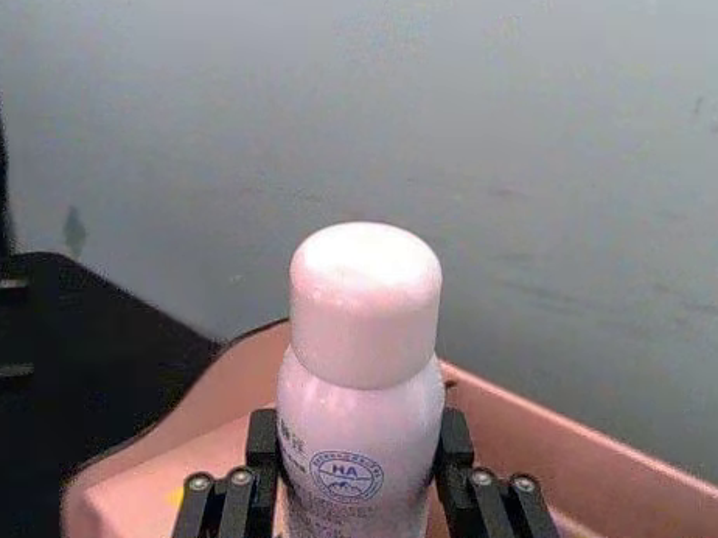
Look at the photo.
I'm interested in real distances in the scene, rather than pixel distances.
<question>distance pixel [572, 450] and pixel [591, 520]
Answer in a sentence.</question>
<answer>Measured point to point, pixel [572, 450] and pixel [591, 520] are 3.6 centimetres apart.</answer>
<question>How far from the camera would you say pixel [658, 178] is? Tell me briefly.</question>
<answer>Pixel [658, 178] lies at roughly 34.3 centimetres from the camera.</answer>
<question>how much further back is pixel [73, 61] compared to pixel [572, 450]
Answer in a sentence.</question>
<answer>Subtracting the depth of pixel [572, 450] from that of pixel [73, 61] gives 40.7 centimetres.</answer>
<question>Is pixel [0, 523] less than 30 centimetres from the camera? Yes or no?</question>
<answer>No.</answer>
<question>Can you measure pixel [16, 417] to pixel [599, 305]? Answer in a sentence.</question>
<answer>Taking depth into account, pixel [16, 417] and pixel [599, 305] are 45.7 centimetres apart.</answer>
